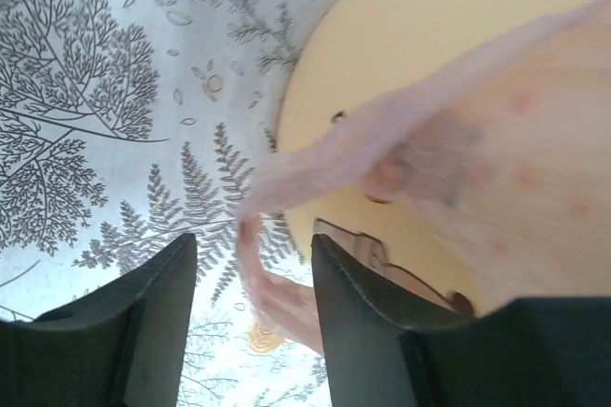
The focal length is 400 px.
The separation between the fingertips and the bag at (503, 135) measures 86 mm.
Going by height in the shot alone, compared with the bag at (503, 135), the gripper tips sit lower.
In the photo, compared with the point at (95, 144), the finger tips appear lower.
